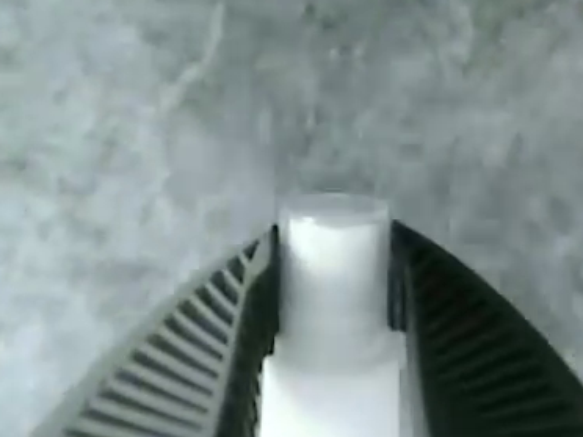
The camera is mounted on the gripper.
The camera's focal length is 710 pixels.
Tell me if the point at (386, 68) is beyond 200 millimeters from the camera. No
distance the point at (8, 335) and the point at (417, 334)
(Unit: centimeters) 8.9 centimeters
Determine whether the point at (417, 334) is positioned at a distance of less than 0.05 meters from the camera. No
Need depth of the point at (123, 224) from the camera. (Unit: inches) 5.5 inches
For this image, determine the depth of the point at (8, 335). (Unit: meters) 0.152 meters
